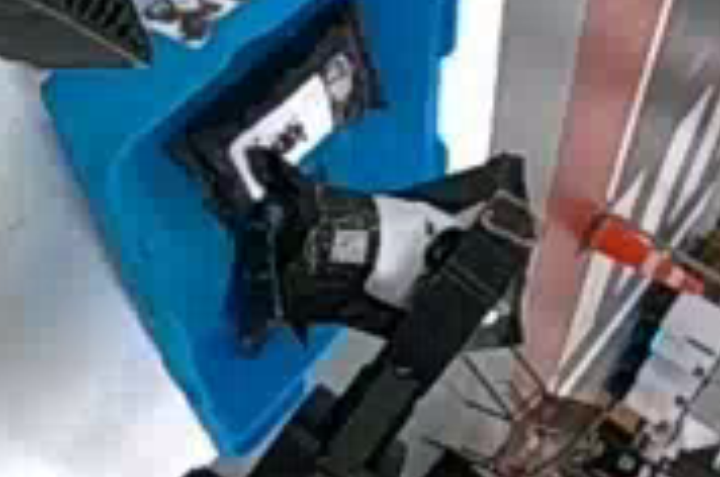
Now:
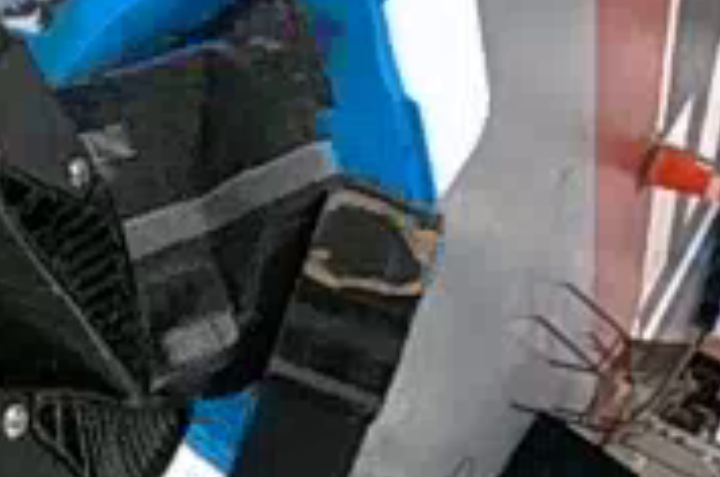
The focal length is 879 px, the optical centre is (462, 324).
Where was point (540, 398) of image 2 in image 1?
[451, 436]
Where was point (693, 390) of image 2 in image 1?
[597, 454]
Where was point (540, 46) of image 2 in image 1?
[513, 99]
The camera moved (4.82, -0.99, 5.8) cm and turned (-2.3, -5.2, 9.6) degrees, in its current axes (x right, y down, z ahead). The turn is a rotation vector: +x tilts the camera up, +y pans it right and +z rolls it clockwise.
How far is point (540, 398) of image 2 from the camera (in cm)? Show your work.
Same point in image 1: (451, 436)
Lens distortion: small
Corrected for the turn = (451, 436) rotated by (2.3, 5.2, -9.6) degrees = (546, 394)
Parallax in x = 546 - 540 = 6 px, too small to triangulate
Estimated depth ≈ 514.4 cm
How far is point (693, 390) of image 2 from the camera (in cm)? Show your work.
Same point in image 1: (597, 454)
Lens distortion: small
Corrected for the turn = (597, 454) rotated by (2.3, 5.2, -9.6) degrees = (696, 389)
Parallax in x = 696 - 693 = 3 px, too small to triangulate
Estimated depth ≈ 917.6 cm
